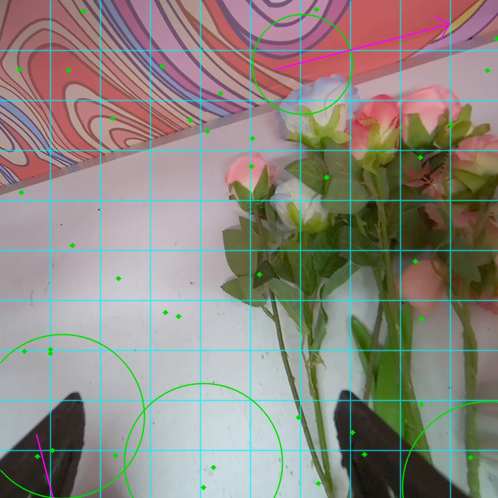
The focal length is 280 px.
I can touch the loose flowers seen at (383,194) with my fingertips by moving 16.3 cm right, 1.4 cm up and 19.4 cm forward.
